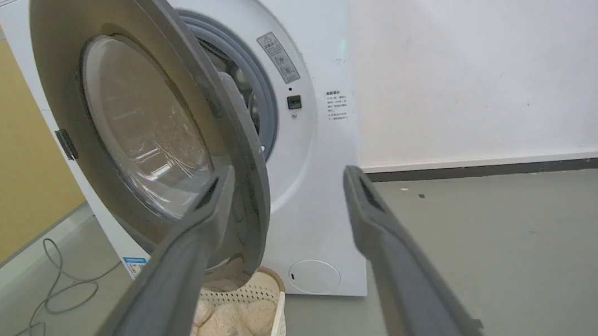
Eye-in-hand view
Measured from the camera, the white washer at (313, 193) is 508 millimeters away.
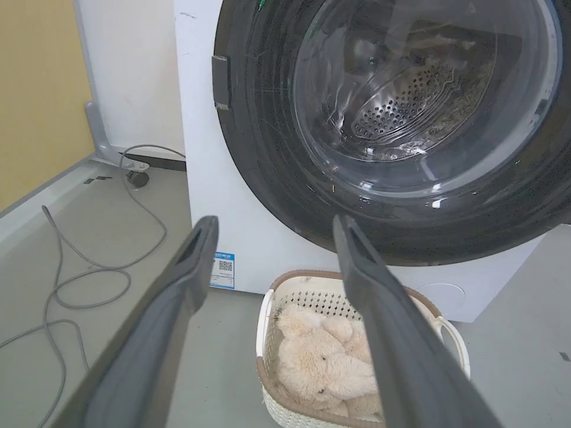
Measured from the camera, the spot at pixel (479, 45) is 370 millimeters away.
